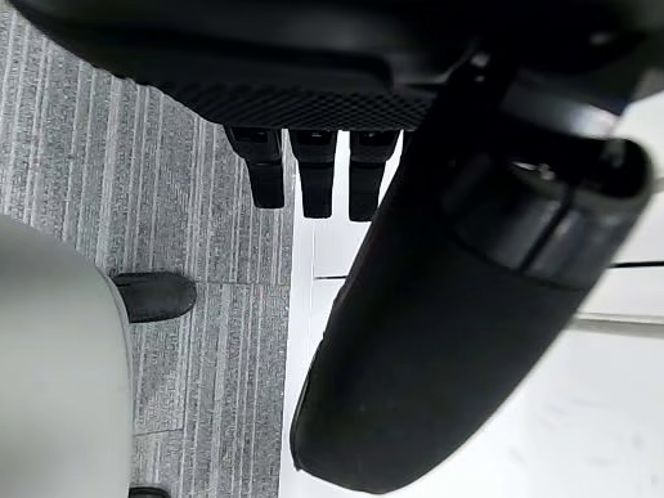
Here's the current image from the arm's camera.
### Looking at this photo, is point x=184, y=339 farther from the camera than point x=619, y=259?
Yep.

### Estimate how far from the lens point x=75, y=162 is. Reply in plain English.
Point x=75, y=162 lies at roughly 20.8 in from the camera.

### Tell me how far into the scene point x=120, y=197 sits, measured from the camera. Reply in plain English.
Point x=120, y=197 appears at a camera distance of 21.5 in.

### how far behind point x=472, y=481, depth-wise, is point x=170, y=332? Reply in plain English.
The difference in camera distance, point x=170, y=332 minus point x=472, y=481, is 11.5 in.

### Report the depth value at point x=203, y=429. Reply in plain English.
From the viewpoint of this photo, point x=203, y=429 is 22.5 in away.

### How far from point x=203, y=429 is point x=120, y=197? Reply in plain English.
A straight line from point x=120, y=197 to point x=203, y=429 would be 13.9 in long.

